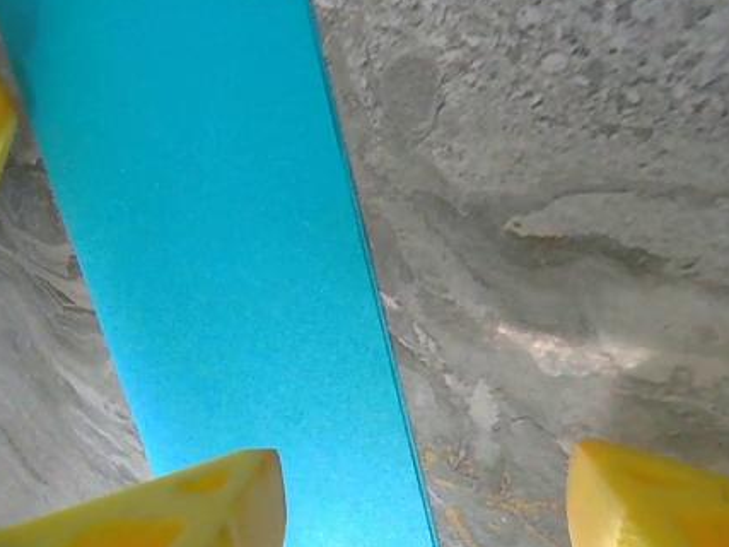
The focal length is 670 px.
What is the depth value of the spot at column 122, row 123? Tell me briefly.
Measured from the camera, the spot at column 122, row 123 is 14.8 centimetres away.
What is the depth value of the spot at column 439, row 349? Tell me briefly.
Measured from the camera, the spot at column 439, row 349 is 11.2 centimetres away.
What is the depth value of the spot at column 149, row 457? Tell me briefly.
Measured from the camera, the spot at column 149, row 457 is 20.5 centimetres away.
